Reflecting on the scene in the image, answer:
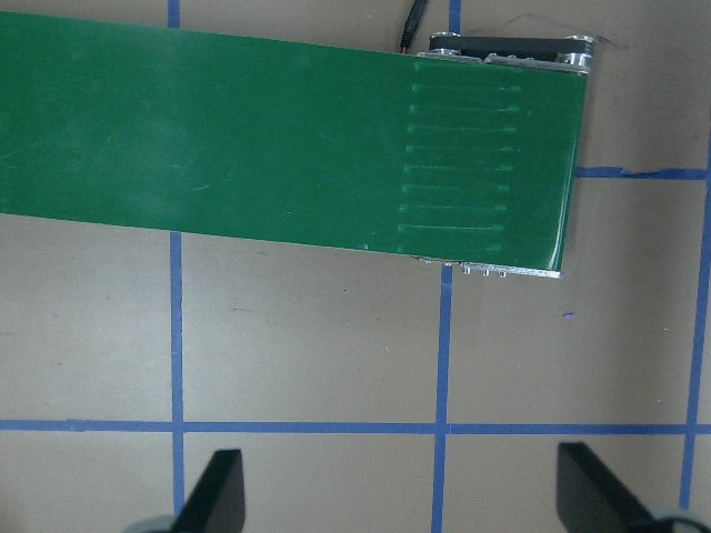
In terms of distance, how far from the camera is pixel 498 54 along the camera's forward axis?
0.398m

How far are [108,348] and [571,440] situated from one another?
0.444 metres

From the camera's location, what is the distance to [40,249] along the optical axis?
0.460 metres

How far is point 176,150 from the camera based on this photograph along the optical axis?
1.268 ft

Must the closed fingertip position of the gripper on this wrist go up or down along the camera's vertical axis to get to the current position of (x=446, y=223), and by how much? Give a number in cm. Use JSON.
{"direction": "up", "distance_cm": 9.0}

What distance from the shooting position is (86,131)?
15.14 inches

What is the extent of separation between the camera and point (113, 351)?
47.2 cm

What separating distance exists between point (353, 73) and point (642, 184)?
0.284 meters

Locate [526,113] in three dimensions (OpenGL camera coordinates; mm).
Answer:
(124, 114, -390)

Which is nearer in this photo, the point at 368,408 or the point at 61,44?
the point at 61,44

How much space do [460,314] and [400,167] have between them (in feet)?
0.526

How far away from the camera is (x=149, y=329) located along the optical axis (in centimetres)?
47.1

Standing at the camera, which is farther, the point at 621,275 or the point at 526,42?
the point at 621,275

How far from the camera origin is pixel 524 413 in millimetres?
487

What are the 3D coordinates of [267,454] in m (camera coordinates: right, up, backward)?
(-0.090, -0.181, -0.485)

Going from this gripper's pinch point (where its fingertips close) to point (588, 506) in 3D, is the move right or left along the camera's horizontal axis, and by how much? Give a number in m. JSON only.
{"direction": "right", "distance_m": 0.044}

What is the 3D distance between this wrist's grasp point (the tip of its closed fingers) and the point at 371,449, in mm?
347

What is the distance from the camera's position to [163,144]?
386 mm

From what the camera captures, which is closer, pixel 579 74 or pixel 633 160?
pixel 579 74

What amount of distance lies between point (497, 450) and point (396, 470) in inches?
3.87

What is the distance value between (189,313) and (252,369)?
77mm

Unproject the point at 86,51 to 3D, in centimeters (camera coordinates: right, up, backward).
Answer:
(-20.5, 15.7, -37.9)

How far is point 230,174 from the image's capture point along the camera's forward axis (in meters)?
0.389

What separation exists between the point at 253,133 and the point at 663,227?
1.231 ft

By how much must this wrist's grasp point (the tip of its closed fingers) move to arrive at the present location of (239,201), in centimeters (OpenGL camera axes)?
(-10.4, 10.7, -23.0)
